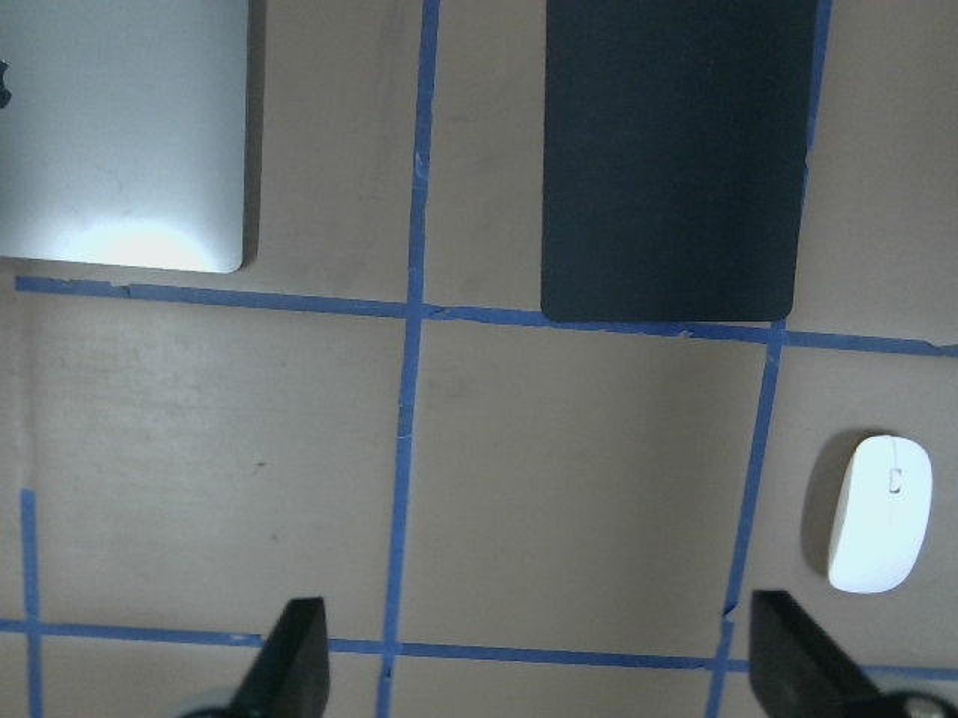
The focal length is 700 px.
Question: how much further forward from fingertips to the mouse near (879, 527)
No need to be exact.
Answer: 30cm ahead.

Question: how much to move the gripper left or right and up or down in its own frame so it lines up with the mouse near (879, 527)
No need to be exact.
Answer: You'd move 25cm right and 9cm down.

